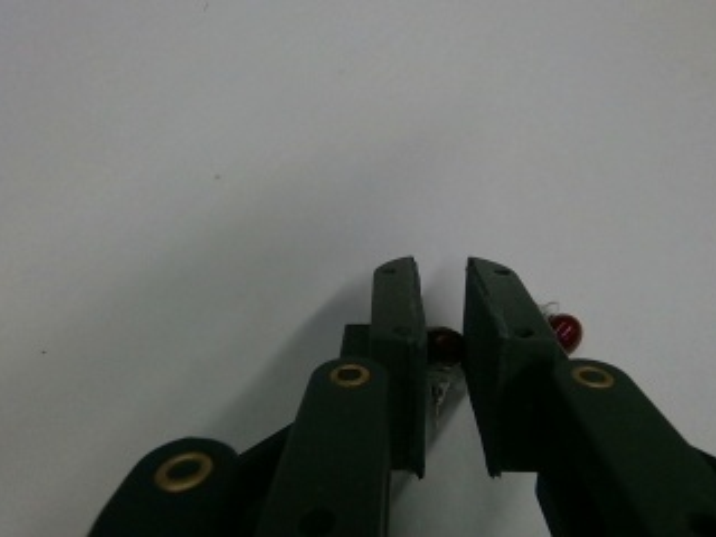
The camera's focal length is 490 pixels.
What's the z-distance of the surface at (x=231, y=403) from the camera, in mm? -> 112
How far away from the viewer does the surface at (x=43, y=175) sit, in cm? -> 13.5
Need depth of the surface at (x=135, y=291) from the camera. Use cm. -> 12.2
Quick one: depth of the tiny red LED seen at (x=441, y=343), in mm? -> 96
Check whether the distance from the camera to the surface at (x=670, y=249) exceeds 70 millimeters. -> yep
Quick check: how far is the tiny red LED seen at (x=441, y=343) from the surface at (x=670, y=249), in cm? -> 8.3
